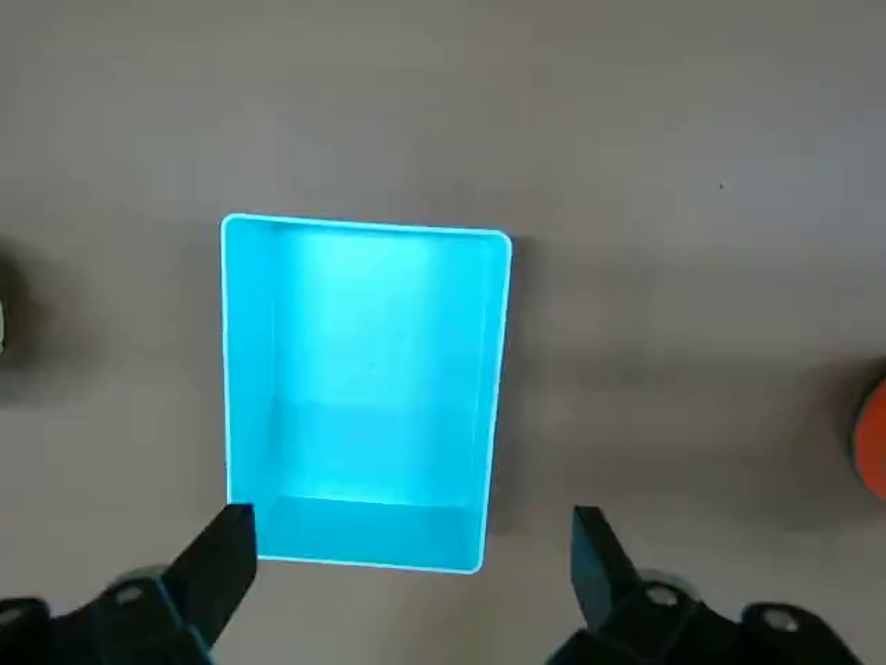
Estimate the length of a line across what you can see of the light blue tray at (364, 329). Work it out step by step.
Real size ~ 33.1 cm
Opposite edges: (345, 562), (367, 225)
Size in pixels = sqrt((367 - 345)**2 + (562 - 225)**2) = 338 px
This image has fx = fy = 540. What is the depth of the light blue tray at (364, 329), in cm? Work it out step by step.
Distance from the camera = focal length * real size / size in pixels = 540 * 33.1 / 338 = 52.9 cm
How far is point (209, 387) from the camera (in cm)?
57.7
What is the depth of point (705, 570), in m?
0.612
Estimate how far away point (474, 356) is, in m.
0.565
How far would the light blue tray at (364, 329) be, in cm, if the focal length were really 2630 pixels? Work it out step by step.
Distance from the camera = focal length * real size / size in pixels = 2630 * 33.1 / 338 = 257.6 cm
